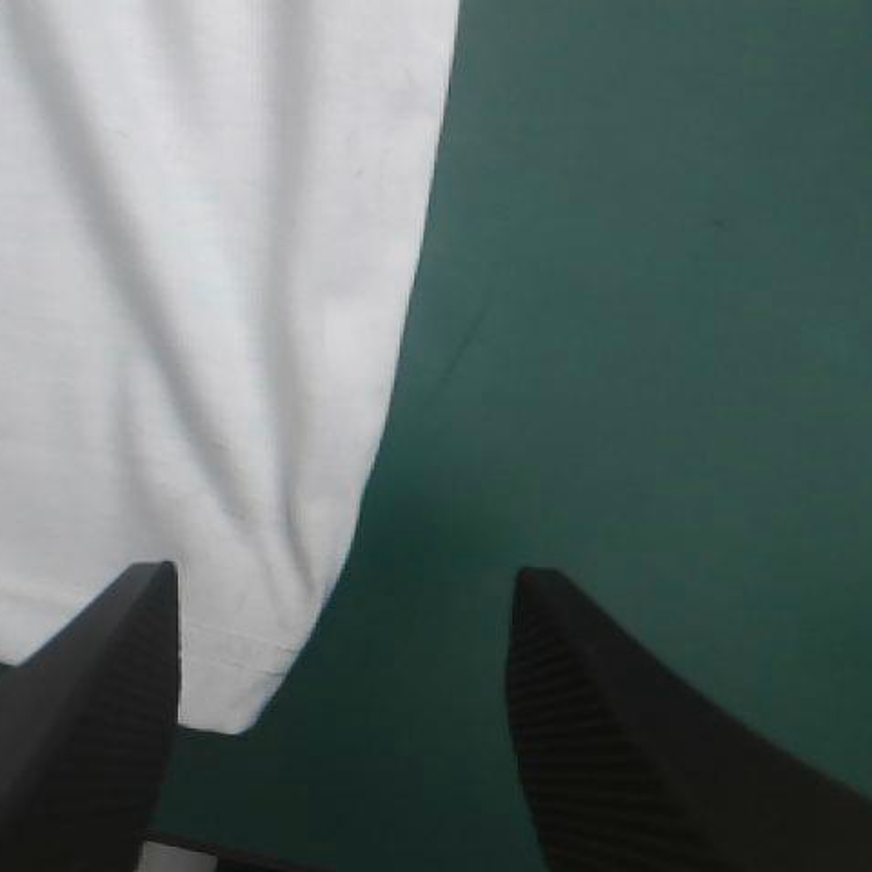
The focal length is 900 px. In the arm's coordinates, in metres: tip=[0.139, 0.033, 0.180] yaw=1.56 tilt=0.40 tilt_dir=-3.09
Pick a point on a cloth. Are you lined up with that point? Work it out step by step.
Cloth: pixel (88, 249)
Spot straight below the gripper: (348, 540)
Gap right in the image ≈ -0.067 m
Gap up in the image ≈ 0.070 m
Image right, in the arm's axes = (cos(yaw), sin(yaw)) = (cos(1.56), sin(1.56)) = (0.011, 1.000)
Image up, in the arm's axes = (-sin(yaw), cos(yaw)) = (-1.000, 0.011)
Move = gap right × image right + gap up × image up = -0.067 × (0.011, 1.000) + 0.070 × (-1.000, 0.011) = (-0.071, -0.066) m
New position = tip + move = (0.139, 0.033) + (-0.071, -0.066) = (0.068, -0.033) m
Length of the move = √((-0.071)² + (-0.066)²) = 0.097 m
Lined up (within 0.02 m)? 0.097 ≥ 0.02, so no
